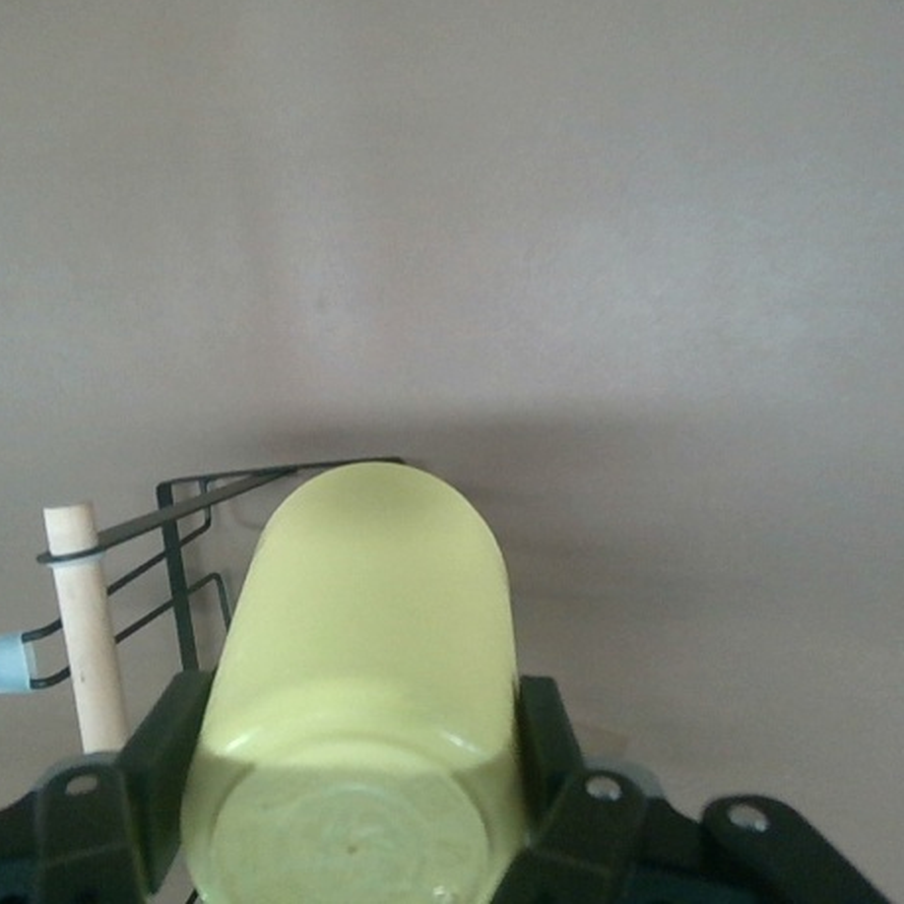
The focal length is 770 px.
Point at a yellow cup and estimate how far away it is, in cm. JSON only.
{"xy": [357, 774], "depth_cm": 11.7}
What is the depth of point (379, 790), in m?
0.117
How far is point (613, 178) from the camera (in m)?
0.347
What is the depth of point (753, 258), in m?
0.339
